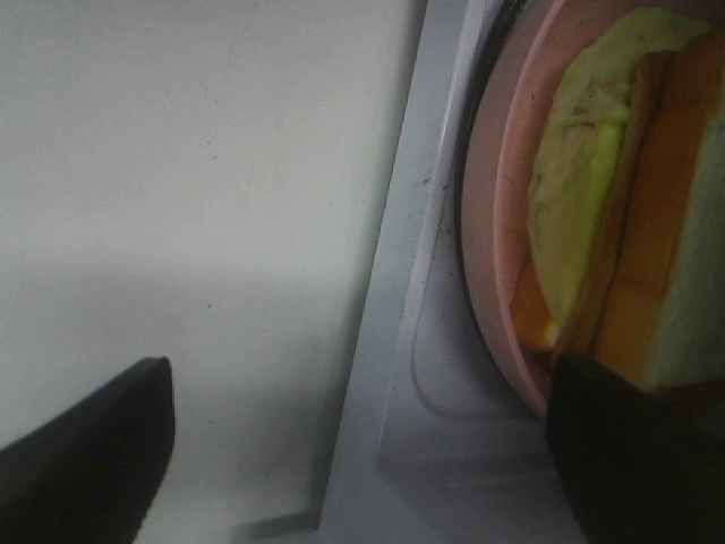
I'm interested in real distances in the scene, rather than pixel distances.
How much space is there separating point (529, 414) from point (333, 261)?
0.113 m

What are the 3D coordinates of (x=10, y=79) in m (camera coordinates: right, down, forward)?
(-0.113, -0.055, 0.184)

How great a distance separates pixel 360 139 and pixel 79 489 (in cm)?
18.7

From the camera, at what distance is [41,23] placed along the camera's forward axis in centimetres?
18.6

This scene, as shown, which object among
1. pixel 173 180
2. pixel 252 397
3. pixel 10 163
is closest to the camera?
pixel 10 163

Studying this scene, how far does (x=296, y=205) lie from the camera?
23.6 cm

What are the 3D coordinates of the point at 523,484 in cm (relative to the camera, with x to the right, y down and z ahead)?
(6.7, 9.7, 23.6)

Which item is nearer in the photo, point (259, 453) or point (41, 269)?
point (41, 269)

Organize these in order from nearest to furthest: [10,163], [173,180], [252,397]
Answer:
[10,163]
[173,180]
[252,397]

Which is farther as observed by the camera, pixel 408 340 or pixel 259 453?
pixel 259 453

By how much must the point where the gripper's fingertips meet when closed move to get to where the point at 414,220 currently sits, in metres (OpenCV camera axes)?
(0.020, -0.043, 0.096)

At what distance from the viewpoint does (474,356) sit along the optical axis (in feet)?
0.780

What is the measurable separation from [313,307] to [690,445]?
17.9 centimetres

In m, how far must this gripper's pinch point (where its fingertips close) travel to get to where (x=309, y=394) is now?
0.139

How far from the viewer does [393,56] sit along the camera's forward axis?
0.806 feet

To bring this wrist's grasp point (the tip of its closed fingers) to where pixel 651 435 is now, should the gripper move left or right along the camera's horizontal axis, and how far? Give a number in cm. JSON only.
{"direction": "right", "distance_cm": 4.3}

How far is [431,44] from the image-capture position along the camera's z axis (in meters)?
0.223

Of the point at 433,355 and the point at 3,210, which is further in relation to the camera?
the point at 433,355

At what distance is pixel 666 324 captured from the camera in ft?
0.656

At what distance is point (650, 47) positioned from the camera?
224 millimetres

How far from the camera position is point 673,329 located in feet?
0.664

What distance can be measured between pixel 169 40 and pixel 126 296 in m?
0.094

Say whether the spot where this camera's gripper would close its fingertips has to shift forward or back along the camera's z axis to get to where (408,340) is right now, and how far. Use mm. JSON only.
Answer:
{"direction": "forward", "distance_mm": 93}

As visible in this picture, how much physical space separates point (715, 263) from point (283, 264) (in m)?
0.164

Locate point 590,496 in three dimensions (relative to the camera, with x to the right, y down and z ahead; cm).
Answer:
(4.1, 4.5, 10.4)

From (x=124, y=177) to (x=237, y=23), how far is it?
0.071 meters

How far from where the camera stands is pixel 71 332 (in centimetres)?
20.3
